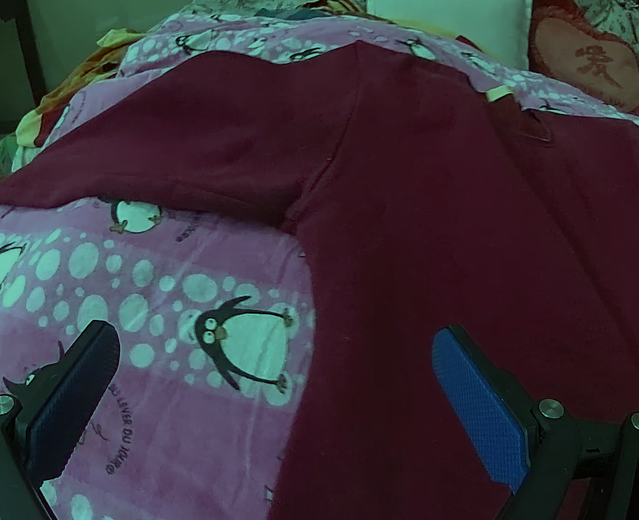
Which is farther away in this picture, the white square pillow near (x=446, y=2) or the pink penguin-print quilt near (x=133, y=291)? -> The white square pillow
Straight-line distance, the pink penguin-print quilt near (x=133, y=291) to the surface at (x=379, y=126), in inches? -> 7.5 inches
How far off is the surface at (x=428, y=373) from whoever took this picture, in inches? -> 7.2 inches
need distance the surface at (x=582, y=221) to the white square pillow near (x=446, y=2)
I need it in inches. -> 25.2 inches
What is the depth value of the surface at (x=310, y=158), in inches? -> 9.2 inches
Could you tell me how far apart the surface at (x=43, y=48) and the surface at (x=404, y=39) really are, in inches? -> 63.0 inches
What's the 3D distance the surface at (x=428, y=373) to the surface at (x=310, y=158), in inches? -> 5.7 inches
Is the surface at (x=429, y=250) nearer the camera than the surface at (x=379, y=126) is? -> Yep
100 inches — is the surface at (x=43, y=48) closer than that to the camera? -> Yep
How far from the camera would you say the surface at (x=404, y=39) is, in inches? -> 13.9 inches
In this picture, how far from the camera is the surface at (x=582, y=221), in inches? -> 8.7 inches
